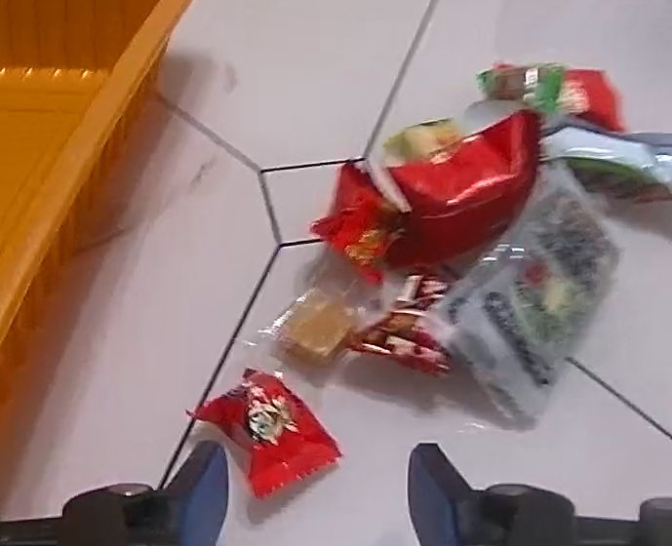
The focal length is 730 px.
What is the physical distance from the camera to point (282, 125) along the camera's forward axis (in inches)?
12.88

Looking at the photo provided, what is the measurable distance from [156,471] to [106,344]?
53mm

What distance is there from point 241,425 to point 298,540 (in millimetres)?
36

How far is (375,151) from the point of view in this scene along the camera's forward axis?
31.7 centimetres

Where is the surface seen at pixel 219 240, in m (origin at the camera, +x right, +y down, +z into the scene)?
(-0.044, -0.013, 0.274)

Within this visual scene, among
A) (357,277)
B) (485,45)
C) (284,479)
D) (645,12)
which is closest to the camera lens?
(284,479)

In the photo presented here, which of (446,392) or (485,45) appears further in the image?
(485,45)

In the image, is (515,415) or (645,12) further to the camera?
(645,12)

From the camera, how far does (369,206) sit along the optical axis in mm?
258

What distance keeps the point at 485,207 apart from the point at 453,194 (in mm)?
13

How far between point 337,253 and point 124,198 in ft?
0.32

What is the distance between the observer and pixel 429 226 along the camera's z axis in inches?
9.77

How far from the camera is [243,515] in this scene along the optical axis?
0.20 m

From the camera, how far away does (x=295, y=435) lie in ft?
0.66

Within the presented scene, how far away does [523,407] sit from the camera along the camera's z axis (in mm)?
219

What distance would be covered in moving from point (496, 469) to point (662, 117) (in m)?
0.24

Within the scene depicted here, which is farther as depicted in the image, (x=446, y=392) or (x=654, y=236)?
(x=654, y=236)

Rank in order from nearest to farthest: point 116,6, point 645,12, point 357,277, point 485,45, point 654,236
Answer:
point 357,277, point 654,236, point 116,6, point 485,45, point 645,12

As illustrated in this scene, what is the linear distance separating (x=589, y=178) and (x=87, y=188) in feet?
0.65

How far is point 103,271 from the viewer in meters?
0.26

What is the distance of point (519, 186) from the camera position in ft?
0.82

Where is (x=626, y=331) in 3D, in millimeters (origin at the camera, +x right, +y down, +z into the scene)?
(107, 21, 252)

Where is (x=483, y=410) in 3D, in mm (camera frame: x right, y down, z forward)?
(47, 44, 227)
